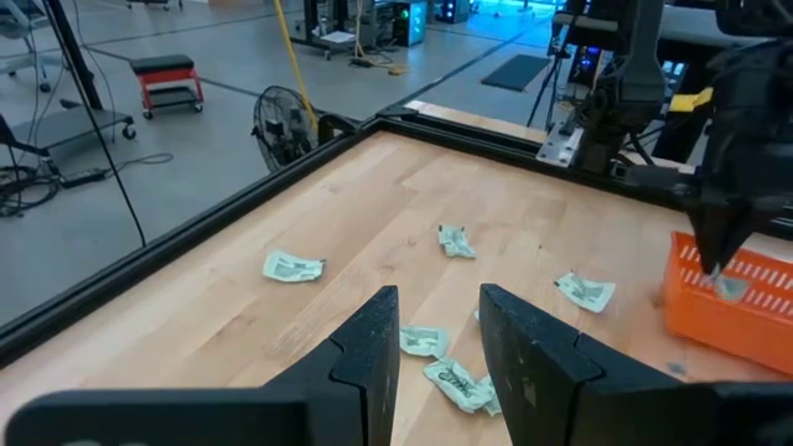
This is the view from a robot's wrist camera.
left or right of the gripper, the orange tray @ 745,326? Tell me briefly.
Right for the orange tray @ 745,326.

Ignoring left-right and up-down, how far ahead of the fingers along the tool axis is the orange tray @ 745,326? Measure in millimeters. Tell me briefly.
190 mm forward.

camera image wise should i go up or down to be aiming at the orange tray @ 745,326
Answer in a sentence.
It's down.

